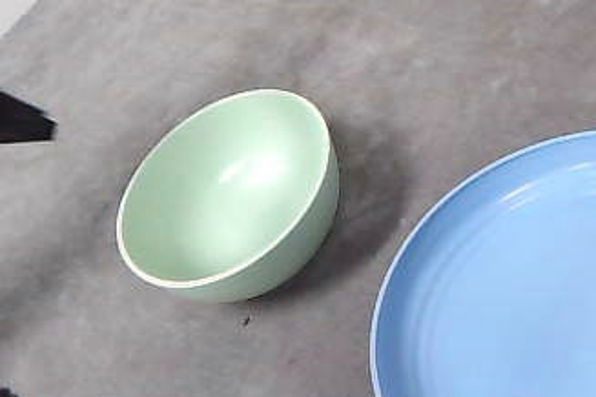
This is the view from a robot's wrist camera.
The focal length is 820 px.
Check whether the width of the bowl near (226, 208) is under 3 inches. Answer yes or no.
No

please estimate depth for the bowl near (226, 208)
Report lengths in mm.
517 millimeters

